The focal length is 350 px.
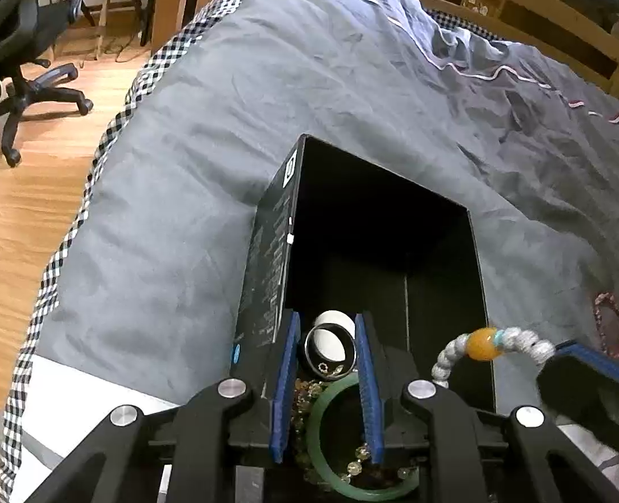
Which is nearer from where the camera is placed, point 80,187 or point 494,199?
point 494,199

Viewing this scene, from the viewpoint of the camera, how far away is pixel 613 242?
0.954 ft

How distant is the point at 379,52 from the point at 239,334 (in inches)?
13.17

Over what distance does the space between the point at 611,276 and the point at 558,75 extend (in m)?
0.464

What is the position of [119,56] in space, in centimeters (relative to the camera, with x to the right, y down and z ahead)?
(-94.8, -93.5, 135.2)

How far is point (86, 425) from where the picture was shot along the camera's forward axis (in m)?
0.120

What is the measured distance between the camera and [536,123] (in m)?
0.397

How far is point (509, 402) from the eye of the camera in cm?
19.6

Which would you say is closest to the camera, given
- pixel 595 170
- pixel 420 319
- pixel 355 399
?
pixel 355 399

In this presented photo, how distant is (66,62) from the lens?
128.5cm

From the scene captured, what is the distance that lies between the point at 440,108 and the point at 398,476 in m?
0.364

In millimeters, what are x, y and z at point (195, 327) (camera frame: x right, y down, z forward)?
(-56, 37, 164)

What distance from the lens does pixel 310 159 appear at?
0.174 m

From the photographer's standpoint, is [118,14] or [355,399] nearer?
[355,399]

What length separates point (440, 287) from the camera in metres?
0.207

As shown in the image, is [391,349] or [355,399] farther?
[355,399]

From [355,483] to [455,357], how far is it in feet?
0.317

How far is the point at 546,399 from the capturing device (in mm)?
80

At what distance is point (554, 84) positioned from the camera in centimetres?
47.4

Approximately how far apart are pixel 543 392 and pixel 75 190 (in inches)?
46.09

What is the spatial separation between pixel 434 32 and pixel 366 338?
556mm

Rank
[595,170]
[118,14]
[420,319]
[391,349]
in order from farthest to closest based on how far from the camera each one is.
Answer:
1. [118,14]
2. [595,170]
3. [420,319]
4. [391,349]

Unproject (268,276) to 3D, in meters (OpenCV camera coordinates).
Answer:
(-0.017, 0.011, 0.148)
